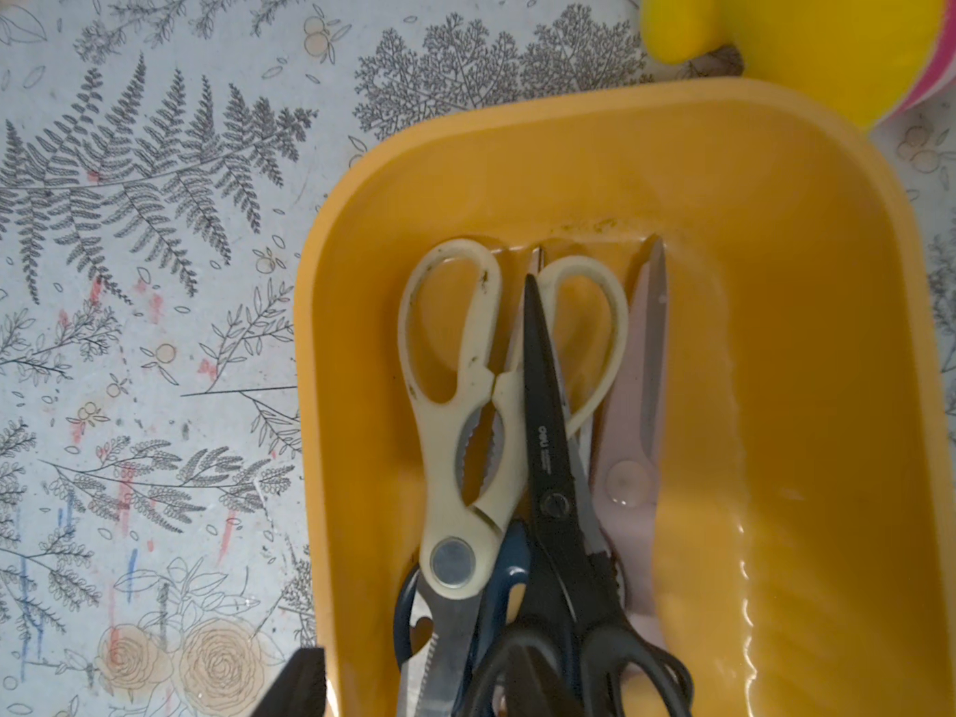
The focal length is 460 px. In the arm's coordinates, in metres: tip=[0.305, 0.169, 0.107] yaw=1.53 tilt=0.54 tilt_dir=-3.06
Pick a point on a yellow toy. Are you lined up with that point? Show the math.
Yellow toy: at (870, 55)
Spot straight below the gripper: (431, 583)
Error right in the image ≈ 0.121 m
Error up in the image ≈ 0.143 m
Image right, in the arm's axes = (cos(yaw), sin(yaw)) = (cos(1.53), sin(1.53)) = (0.041, 0.999)
Image up, in the arm's axes = (-sin(yaw), cos(yaw)) = (-0.999, 0.041)
Move = error right · image right + error up · image up = 0.121 · (0.041, 0.999) + 0.143 · (-0.999, 0.041) = (-0.138, 0.127) m
New position = tip + move = (0.305, 0.169) + (-0.138, 0.127) = (0.167, 0.296) m
Distance to move = √((-0.138)² + 0.127²) = 0.188 m
Lined up (within 0.02 m)? 0.188 ≥ 0.02, so no
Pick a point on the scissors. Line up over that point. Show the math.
Scissors: at (464, 528)
Spot straight below the gripper: (431, 583)
Error right in the image ≈ 0.011 m
Error up in the image ≈ 0.017 m
Image right, in the arm's axes = (cos(yaw), sin(yaw)) = (cos(1.53), sin(1.53)) = (0.041, 0.999)
Image up, in the arm's axes = (-sin(yaw), cos(yaw)) = (-0.999, 0.041)
Move = error right · image right + error up · image up = 0.011 · (0.041, 0.999) + 0.017 · (-0.999, 0.041) = (-0.017, 0.012) m
New position = tip + move = (0.305, 0.169) + (-0.017, 0.012) = (0.288, 0.181) m
Distance to move = √((-0.017)² + 0.012²) = 0.021 m
Lined up already (within 0.02 m)? 0.021 ≥ 0.02, so no
